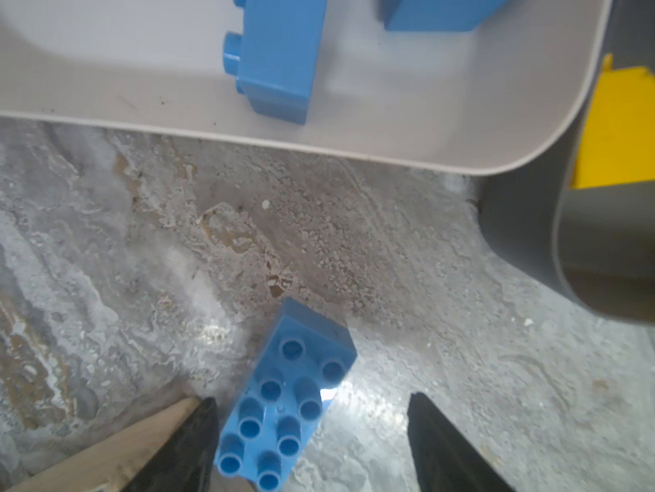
1. Moving the center of a region of interest from the blue lego at column 309, row 354 over to the blue brick at column 459, row 16, is the horizontal move to the left or right?
Right.
2. Which side of the blue lego at column 309, row 354 is the midpoint between the blue brick at column 459, row 16 and the blue lego at column 309, row 354, right or left?
Right.
3. If this photo were printed as a transparency, would the white tray at column 464, row 103 appear on the right or left when viewed face-up?
Right.
4. If I add a logo on one half, which half keeps it off the part of the white tray at column 464, row 103, left or right?
Left.
5. When handing tools across in bottom-to-top image order, which of the blue brick at column 459, row 16 or the blue lego at column 309, row 354 passes over first?
The blue lego.
